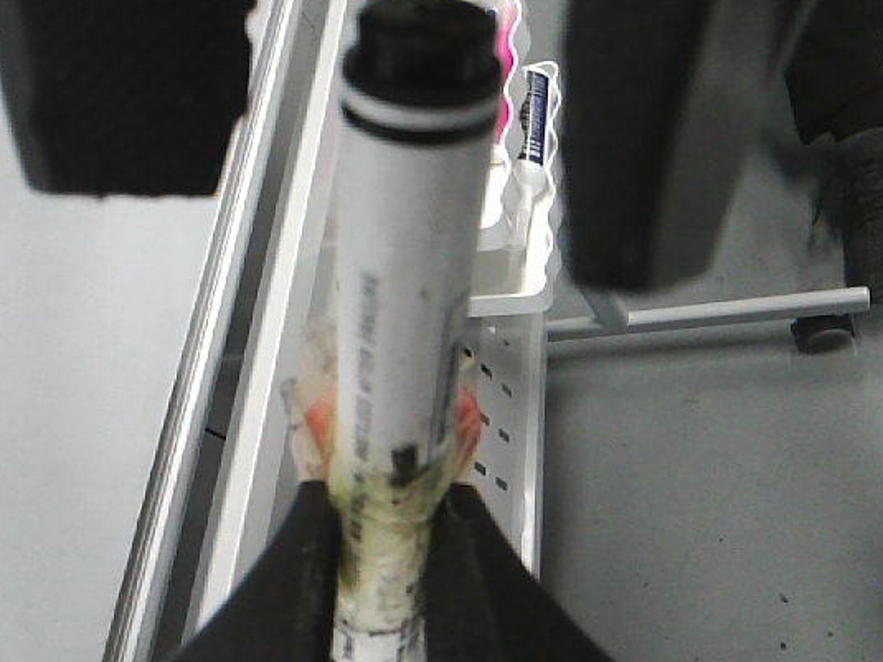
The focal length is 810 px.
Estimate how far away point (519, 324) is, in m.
0.726
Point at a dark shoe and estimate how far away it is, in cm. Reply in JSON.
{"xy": [877, 159], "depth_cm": 96.0}
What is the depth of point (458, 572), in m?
0.089
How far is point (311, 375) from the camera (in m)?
0.124
